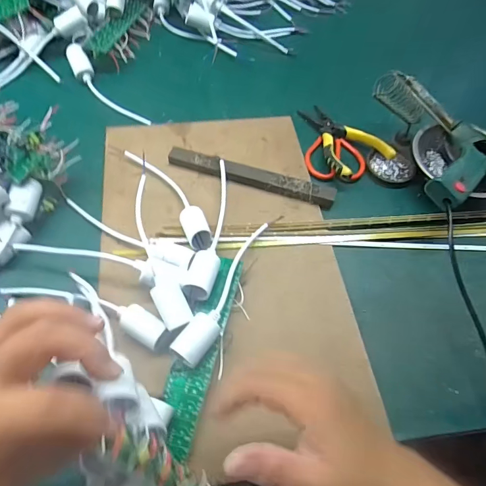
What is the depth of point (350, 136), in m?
0.501
